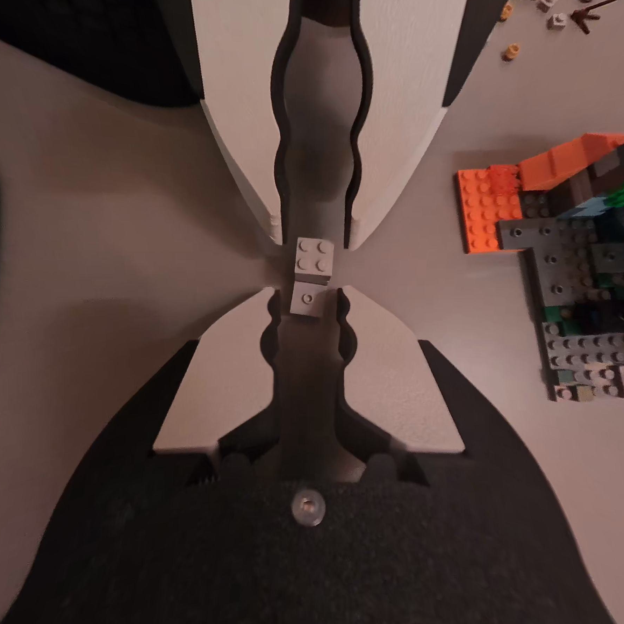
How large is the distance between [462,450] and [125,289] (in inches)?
6.31

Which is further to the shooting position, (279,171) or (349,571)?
(279,171)

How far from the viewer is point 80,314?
0.14 m

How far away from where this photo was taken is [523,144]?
0.548 feet

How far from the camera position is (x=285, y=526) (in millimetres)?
47

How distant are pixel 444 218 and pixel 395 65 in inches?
3.86

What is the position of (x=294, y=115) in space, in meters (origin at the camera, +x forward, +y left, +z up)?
(0.164, 0.010, 0.116)

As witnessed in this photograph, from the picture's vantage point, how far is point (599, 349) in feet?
0.49

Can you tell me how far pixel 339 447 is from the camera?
14.0cm

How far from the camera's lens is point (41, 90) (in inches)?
6.26

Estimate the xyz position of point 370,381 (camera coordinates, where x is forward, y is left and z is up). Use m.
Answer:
(0.079, -0.016, -0.019)

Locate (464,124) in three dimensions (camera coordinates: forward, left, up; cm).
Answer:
(16.7, -9.1, 11.2)

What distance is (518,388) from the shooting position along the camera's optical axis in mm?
147

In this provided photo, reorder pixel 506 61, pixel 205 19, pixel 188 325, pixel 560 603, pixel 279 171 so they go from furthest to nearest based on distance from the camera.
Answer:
pixel 506 61, pixel 188 325, pixel 279 171, pixel 205 19, pixel 560 603

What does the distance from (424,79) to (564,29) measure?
201 millimetres

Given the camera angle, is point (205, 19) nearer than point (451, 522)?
No

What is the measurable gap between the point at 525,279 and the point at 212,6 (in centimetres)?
17.7

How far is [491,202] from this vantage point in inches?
6.18

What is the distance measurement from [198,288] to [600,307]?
0.20m

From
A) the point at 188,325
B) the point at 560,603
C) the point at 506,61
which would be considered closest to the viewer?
the point at 560,603

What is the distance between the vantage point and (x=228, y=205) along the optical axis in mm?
155

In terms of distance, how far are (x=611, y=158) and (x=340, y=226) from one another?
12.3cm

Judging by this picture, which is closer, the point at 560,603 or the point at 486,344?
the point at 560,603
